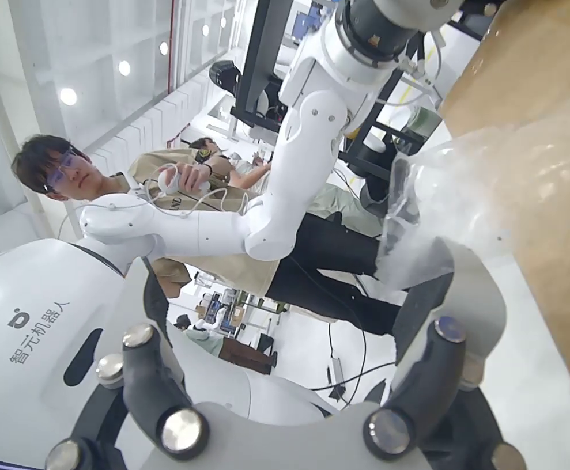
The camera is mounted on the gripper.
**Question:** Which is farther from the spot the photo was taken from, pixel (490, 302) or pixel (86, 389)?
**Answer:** Pixel (86, 389).

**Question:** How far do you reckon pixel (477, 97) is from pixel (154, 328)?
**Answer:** 236 mm.

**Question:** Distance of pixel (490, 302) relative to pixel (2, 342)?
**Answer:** 447 mm.

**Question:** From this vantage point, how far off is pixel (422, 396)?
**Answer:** 60 mm.

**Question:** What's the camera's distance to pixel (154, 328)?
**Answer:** 80 mm.

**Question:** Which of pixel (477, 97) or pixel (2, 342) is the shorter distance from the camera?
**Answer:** Pixel (477, 97).

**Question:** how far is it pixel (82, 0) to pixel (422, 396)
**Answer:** 4951 mm.

